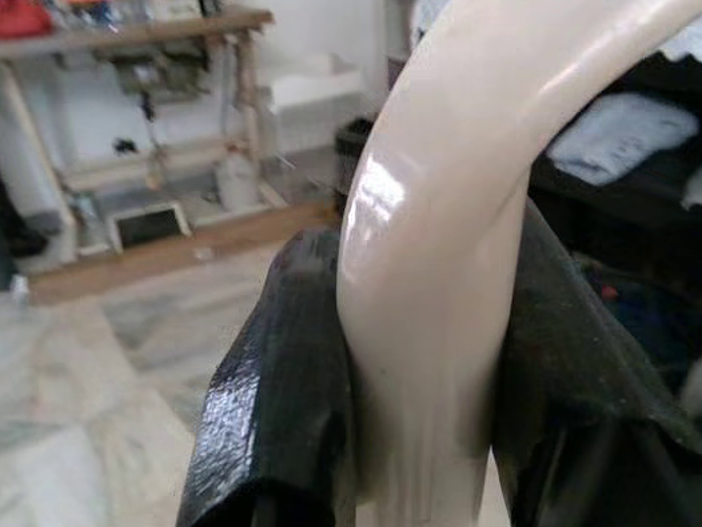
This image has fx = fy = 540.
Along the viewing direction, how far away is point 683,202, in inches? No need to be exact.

34 inches.

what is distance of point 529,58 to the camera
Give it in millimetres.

83 millimetres.

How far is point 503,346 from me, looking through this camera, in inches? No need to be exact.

3 inches.

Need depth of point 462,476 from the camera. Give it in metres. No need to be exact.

0.08 metres.

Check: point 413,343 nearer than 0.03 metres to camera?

Nope.

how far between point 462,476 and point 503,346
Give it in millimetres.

23 millimetres.

